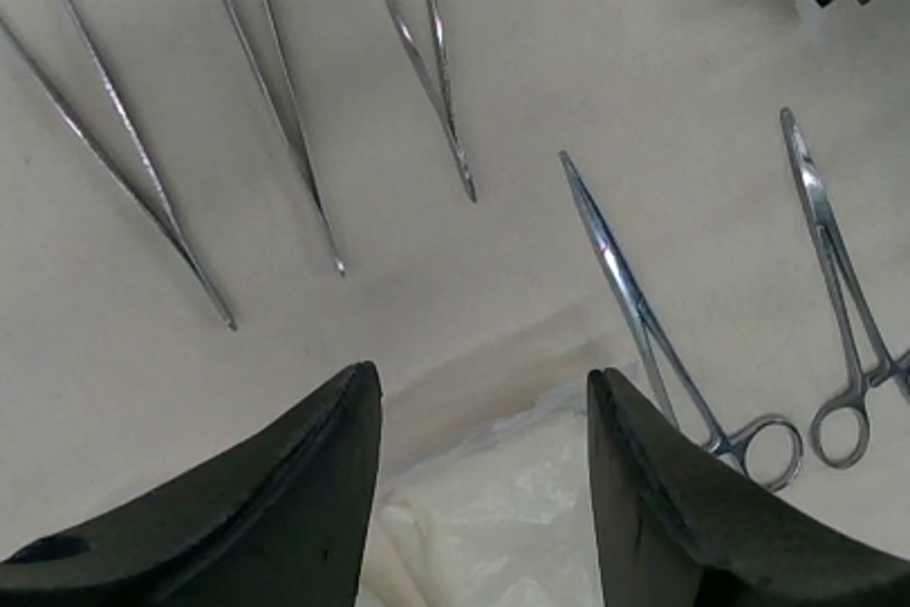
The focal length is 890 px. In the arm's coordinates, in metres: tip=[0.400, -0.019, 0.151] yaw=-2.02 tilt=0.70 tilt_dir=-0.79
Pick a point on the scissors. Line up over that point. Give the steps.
Scissors: at (613, 260)
Where the gripper would land: (388, 241)
Gap right in the image ~ 0.075 m
Gap up in the image ~ -0.010 m
Image right, in the arm's axes = (cos(yaw), sin(yaw)) = (cos(-2.02), sin(-2.02)) = (-0.434, -0.901)
Image up, in the arm's axes = (-sin(yaw), cos(yaw)) = (0.901, -0.434)
Move = gap right * image right + gap up * image up = 0.075 * (-0.434, -0.901) + (-0.010) * (0.901, -0.434) = (-0.042, -0.063) m
Goal = tip + move = (0.400, -0.019) + (-0.042, -0.063) = (0.358, -0.082) m
Length of the move = sqrt((-0.042)**2 + (-0.063)**2) = 0.076 m
Lined up before the move (within 0.02 m)? 0.076 >= 0.02, so no
